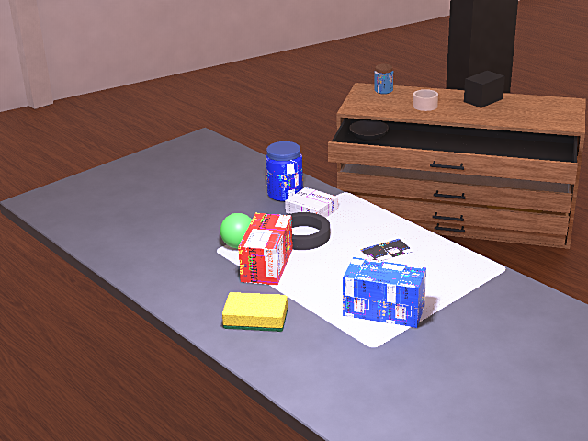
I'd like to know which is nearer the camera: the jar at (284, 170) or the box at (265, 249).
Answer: the box
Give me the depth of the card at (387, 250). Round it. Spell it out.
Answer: one hundred seventy-four centimetres
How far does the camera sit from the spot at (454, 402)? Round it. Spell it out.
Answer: one hundred thirty-six centimetres
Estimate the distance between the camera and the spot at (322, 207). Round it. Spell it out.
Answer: one hundred eighty-three centimetres
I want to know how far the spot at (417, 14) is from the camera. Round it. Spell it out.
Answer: five hundred eighty-one centimetres
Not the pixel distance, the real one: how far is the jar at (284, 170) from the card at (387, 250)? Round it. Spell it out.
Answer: twenty-nine centimetres
